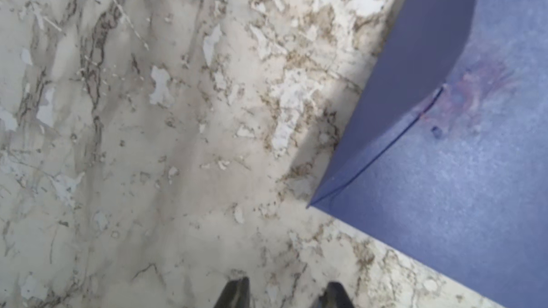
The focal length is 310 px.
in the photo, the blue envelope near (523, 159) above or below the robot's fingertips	above
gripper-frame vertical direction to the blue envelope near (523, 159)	up
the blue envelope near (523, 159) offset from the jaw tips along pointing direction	2.1 cm
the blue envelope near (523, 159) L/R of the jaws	right
